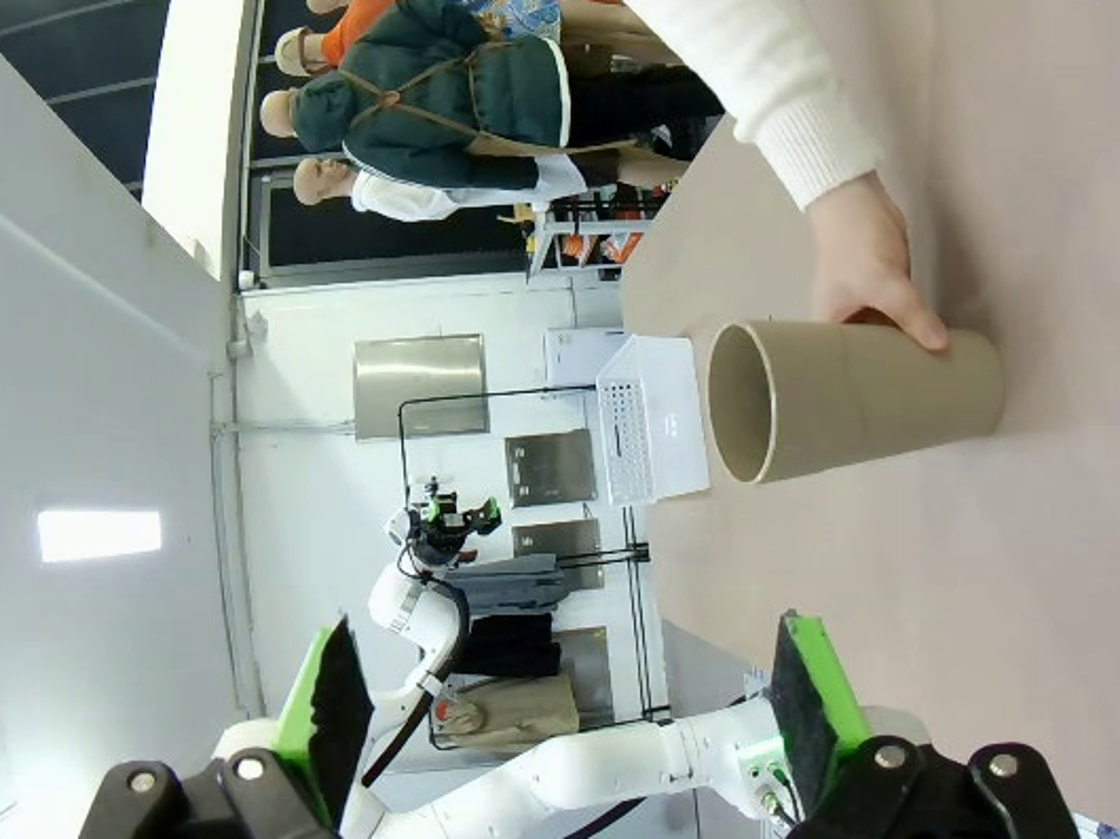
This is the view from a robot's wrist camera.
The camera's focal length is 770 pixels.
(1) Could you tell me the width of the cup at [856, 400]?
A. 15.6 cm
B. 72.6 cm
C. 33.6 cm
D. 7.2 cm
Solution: D
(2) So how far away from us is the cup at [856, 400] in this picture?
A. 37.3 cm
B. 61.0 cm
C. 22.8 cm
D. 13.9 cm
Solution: A
